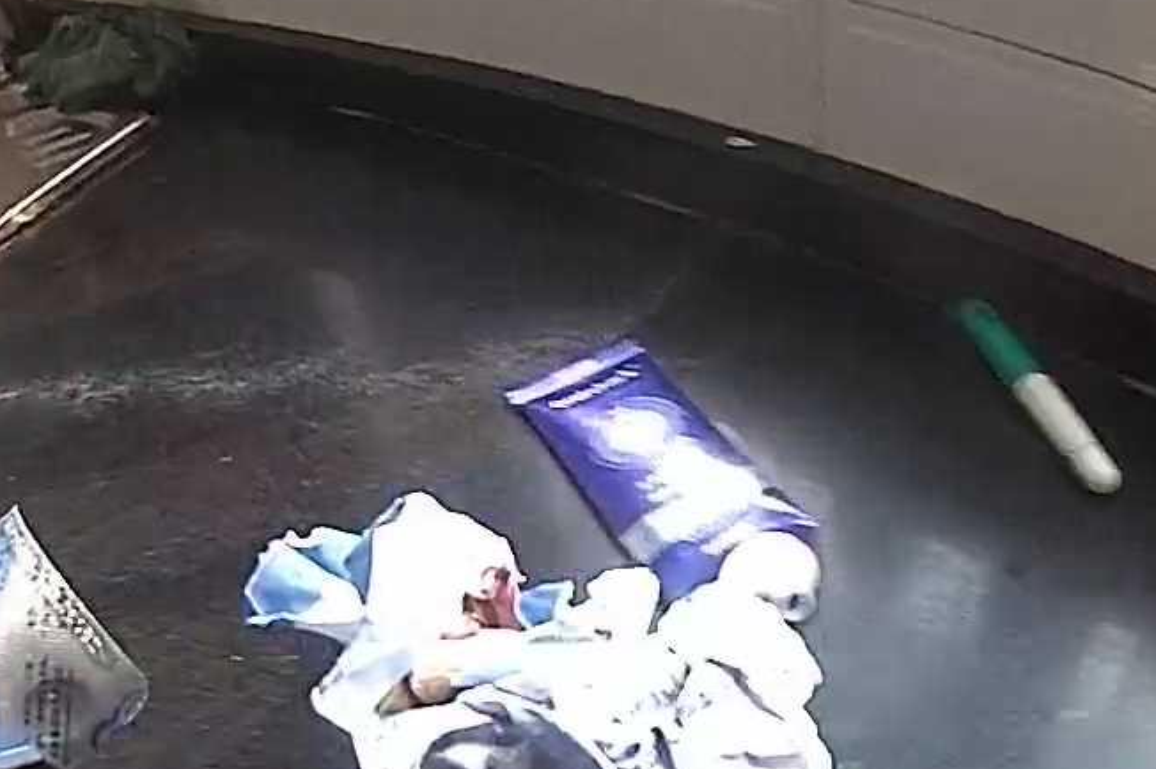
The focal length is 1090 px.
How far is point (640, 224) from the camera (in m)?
0.48
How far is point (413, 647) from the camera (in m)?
0.11
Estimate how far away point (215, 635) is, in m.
0.35
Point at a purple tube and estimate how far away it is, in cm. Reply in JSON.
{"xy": [648, 461], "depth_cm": 37.0}
